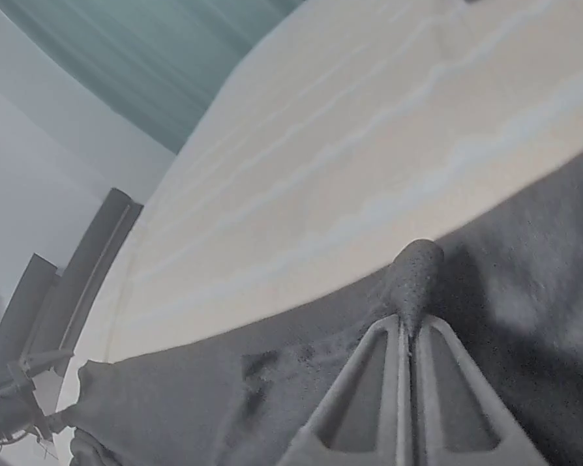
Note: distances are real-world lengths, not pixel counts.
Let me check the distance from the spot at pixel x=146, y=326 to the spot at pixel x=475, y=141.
Approximately 403 mm
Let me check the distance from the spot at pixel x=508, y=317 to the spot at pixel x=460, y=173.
Approximately 74 mm
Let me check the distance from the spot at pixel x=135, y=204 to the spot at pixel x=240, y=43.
Approximately 1307 mm
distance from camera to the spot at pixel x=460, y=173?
Approximately 135 mm
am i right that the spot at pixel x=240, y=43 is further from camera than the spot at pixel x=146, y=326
Yes
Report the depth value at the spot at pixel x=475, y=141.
Approximately 134 mm
